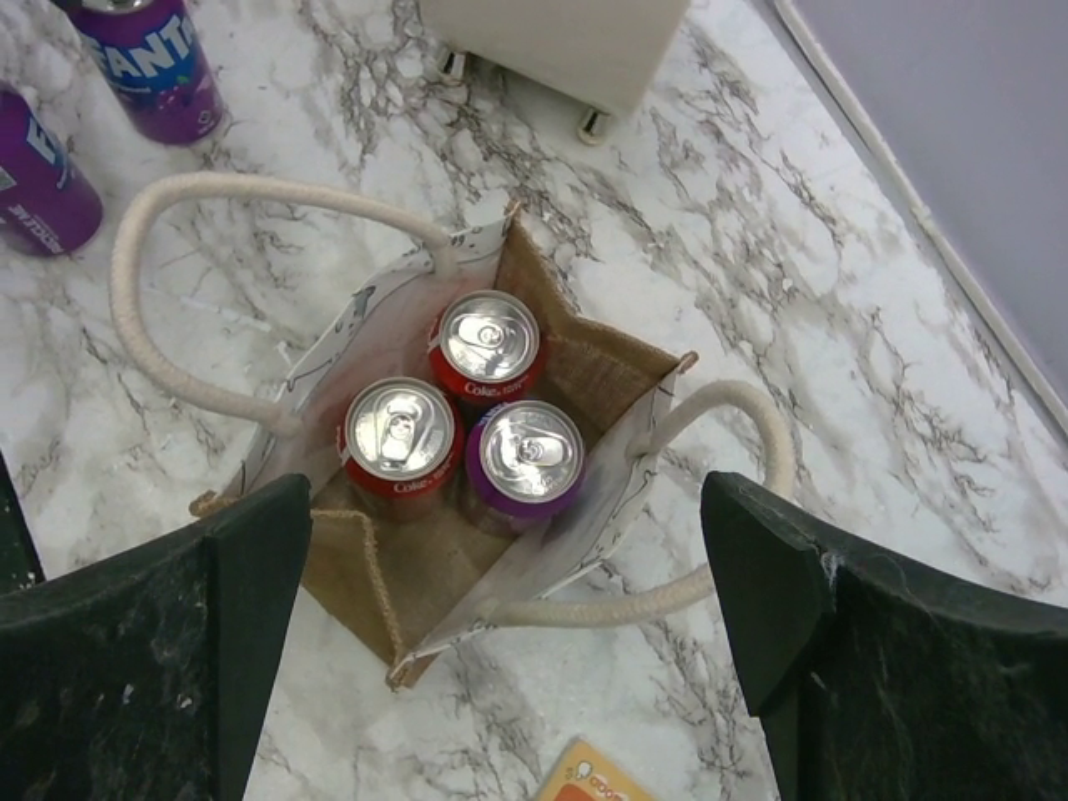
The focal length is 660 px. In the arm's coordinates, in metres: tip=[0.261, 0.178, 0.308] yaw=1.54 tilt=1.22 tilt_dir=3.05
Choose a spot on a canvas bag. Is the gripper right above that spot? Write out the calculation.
Canvas bag: pixel (418, 588)
Where the gripper would land: (439, 578)
Gap right in the image ≈ -0.013 m
Gap up in the image ≈ -0.006 m
Image right, in the arm's axes = (cos(yaw), sin(yaw)) = (cos(1.54), sin(1.54)) = (0.031, 1.000)
Image up, in the arm's axes = (-sin(yaw), cos(yaw)) = (-1.000, 0.031)
Move = gap right × image right + gap up × image up = -0.013 × (0.031, 1.000) + (-0.006) × (-1.000, 0.031) = (0.006, -0.013) m
New position = tip + move = (0.261, 0.178) + (0.006, -0.013) = (0.267, 0.165) m
Length of the move = √(0.006² + (-0.013)²) = 0.014 m
Lined up (within 0.02 m)? 0.014 < 0.02, so yes
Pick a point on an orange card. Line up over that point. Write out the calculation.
Orange card: pixel (584, 775)
Where the gripper would land: (439, 578)
Gap right in the image ≈ 0.092 m
Gap up in the image ≈ -0.116 m
Image right, in the arm's axes = (cos(yaw), sin(yaw)) = (cos(1.54), sin(1.54)) = (0.031, 1.000)
Image up, in the arm's axes = (-sin(yaw), cos(yaw)) = (-1.000, 0.031)
Move = gap right × image right + gap up × image up = 0.092 × (0.031, 1.000) + (-0.116) × (-1.000, 0.031) = (0.119, 0.088) m
New position = tip + move = (0.261, 0.178) + (0.119, 0.088) = (0.380, 0.266) m
Length of the move = √(0.119² + 0.088²) = 0.148 m
Already lined up (within 0.02 m)? 0.148 ≥ 0.02, so no
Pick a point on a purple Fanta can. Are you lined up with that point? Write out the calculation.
Purple Fanta can: pixel (142, 42)
Where the gripper would land: (439, 578)
Gap right in the image ≈ -0.193 m
Gap up in the image ≈ 0.300 m
Image right, in the arm's axes = (cos(yaw), sin(yaw)) = (cos(1.54), sin(1.54)) = (0.031, 1.000)
Image up, in the arm's axes = (-sin(yaw), cos(yaw)) = (-1.000, 0.031)
Move = gap right × image right + gap up × image up = -0.193 × (0.031, 1.000) + 0.300 × (-1.000, 0.031) = (-0.306, -0.184) m
New position = tip + move = (0.261, 0.178) + (-0.306, -0.184) = (-0.045, -0.006) m
Length of the move = √((-0.306)² + (-0.184)²) = 0.357 m
Lined up (within 0.02 m)? 0.357 ≥ 0.02, so no
